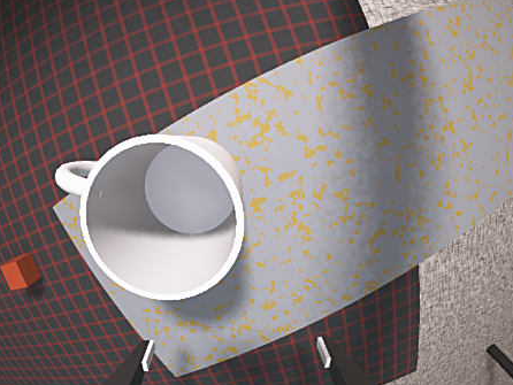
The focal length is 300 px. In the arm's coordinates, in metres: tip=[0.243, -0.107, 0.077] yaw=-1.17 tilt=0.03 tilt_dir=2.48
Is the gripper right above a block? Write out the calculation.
Block: pixel (21, 271)
Spot straight below the gripper: (237, 283)
Error right in the image ≈ -0.192 m
Error up in the image ≈ 0.014 m
Image right, in the arm's axes = (cos(yaw), sin(yaw)) = (cos(-1.17), sin(-1.17)) = (0.390, -0.921)
Image up, in the arm's axes = (-sin(yaw), cos(yaw)) = (0.921, 0.390)
Move = error right × image right + error up × image up = -0.192 × (0.390, -0.921) + 0.014 × (0.921, 0.390) = (-0.062, 0.182) m
Goal = tip + move = (0.243, -0.107) + (-0.062, 0.182) = (0.181, 0.075) m
Distance to move = √((-0.062)² + 0.182²) = 0.192 m
Lined up (within 0.02 m)? 0.192 ≥ 0.02, so no
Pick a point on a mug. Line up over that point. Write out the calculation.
Mug: pixel (160, 213)
Spot straight below the gripper: (237, 283)
Error right in the image ≈ -0.056 m
Error up in the image ≈ 0.061 m
Image right, in the arm's axes = (cos(yaw), sin(yaw)) = (cos(-1.17), sin(-1.17)) = (0.390, -0.921)
Image up, in the arm's axes = (-sin(yaw), cos(yaw)) = (0.921, 0.390)
Move = error right × image right + error up × image up = -0.056 × (0.390, -0.921) + 0.061 × (0.921, 0.390) = (0.034, 0.075) m
Goal = tip + move = (0.243, -0.107) + (0.034, 0.075) = (0.277, -0.032) m
Distance to move = √(0.034² + 0.075²) = 0.082 m
Lined up before moving (within 0.02 m)? 0.082 ≥ 0.02, so no
